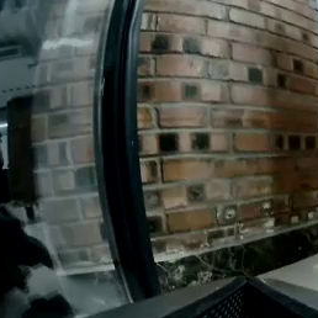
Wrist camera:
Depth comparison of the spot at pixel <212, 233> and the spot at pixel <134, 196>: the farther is the spot at pixel <212, 233>.
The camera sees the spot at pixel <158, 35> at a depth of 43.6 cm.
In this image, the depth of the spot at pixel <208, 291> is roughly 8.0 cm.
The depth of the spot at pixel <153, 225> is 42.9 cm.
